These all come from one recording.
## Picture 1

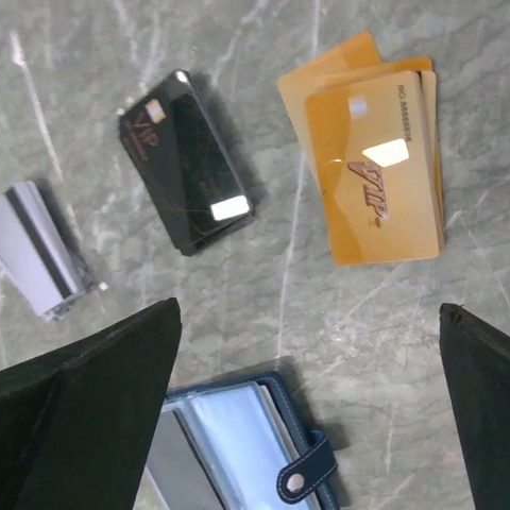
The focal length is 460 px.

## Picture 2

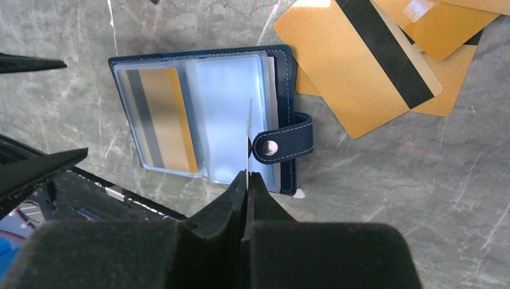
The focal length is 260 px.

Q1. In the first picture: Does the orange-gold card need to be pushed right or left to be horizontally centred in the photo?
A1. Left

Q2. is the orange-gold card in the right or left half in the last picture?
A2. Right

